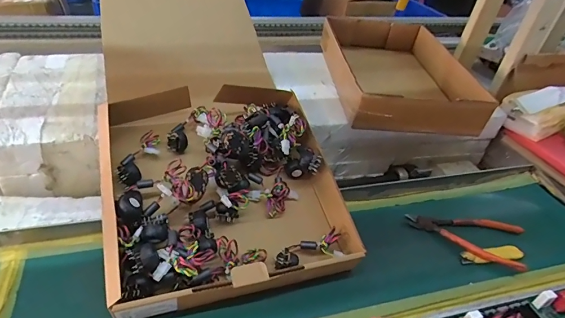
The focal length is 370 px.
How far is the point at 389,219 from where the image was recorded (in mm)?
571

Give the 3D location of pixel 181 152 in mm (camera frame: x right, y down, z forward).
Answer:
(-151, -10, 534)

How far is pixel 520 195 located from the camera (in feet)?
2.066

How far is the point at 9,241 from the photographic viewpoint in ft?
1.392

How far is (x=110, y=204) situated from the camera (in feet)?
1.322

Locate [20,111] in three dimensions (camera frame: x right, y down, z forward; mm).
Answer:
(-404, -73, 537)

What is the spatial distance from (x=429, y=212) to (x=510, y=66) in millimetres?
419

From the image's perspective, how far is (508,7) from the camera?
214.4cm

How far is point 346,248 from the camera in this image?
1.582 feet

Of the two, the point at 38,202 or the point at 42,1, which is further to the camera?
the point at 42,1

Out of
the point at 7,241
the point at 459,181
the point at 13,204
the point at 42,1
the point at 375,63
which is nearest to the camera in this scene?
the point at 7,241

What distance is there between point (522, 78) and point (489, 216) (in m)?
0.403

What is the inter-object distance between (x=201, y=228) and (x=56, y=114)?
314 millimetres

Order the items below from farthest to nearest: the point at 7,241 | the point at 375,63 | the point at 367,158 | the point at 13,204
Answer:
the point at 375,63, the point at 367,158, the point at 13,204, the point at 7,241

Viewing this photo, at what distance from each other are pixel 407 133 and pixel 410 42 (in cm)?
35.0

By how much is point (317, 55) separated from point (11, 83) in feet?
2.062

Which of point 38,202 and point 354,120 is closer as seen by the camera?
point 38,202

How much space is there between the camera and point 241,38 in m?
0.727

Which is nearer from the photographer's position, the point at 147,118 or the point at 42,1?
the point at 147,118

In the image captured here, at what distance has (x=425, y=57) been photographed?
0.894 meters

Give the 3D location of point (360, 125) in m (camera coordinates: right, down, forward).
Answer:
(0.134, -0.059, 0.653)

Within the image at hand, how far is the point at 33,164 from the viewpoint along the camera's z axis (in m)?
0.512

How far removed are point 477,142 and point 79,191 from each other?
78.3cm
